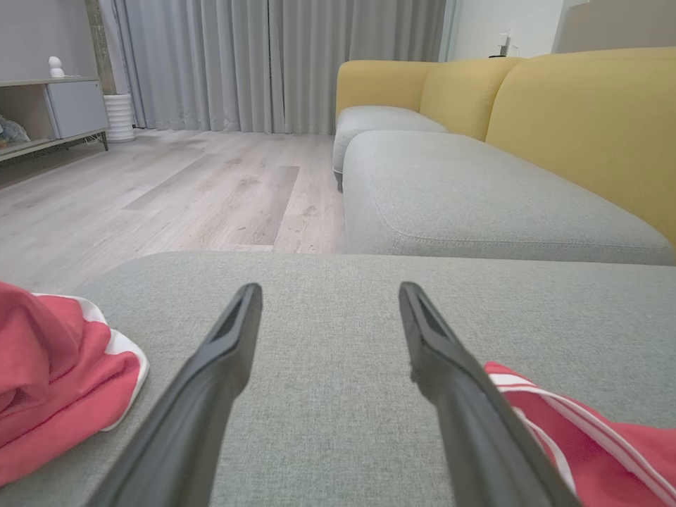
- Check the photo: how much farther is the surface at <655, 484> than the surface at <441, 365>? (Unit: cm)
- About 6.5 centimeters further away.
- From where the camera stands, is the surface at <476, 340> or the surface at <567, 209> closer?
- The closer one is the surface at <476, 340>.
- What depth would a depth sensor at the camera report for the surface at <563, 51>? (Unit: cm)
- The camera is 153.6 centimeters from the surface at <563, 51>.
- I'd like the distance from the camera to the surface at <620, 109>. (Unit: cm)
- 82.3 centimeters, roughly.
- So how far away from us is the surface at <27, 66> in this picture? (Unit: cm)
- That's 212.8 centimeters.
